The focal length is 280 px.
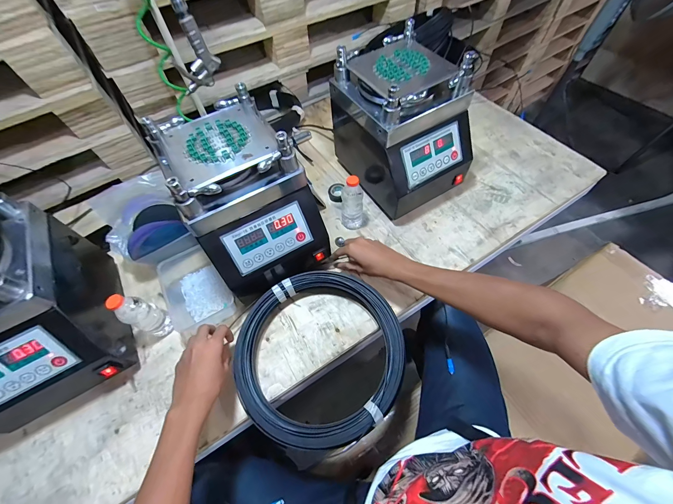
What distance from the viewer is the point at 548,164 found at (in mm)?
781

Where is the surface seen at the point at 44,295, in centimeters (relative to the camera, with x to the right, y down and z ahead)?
(-43.5, 6.5, 42.1)

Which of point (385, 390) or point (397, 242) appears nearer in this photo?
point (385, 390)

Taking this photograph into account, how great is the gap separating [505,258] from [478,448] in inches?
56.35

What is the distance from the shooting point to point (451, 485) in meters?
0.285

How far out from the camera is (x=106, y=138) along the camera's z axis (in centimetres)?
83.9

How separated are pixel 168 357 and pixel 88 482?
0.217 meters

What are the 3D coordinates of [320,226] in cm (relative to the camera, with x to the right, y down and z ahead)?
(-3.2, -5.1, 57.1)

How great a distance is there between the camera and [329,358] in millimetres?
561

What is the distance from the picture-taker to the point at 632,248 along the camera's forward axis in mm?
1818

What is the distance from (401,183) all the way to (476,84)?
4.741 ft

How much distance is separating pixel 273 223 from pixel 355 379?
3.260 feet

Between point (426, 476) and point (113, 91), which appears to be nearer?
point (426, 476)

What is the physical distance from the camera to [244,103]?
544 millimetres

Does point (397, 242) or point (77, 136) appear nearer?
point (397, 242)

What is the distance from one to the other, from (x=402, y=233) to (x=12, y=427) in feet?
2.727

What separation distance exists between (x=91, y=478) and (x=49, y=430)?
130 mm

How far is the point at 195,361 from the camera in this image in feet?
1.458

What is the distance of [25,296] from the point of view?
40.1cm

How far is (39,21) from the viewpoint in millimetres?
619

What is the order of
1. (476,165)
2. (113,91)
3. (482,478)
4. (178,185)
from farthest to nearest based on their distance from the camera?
(113,91)
(476,165)
(178,185)
(482,478)

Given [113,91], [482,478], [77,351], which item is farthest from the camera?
[113,91]

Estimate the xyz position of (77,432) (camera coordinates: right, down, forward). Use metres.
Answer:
(-0.474, 0.330, 0.518)
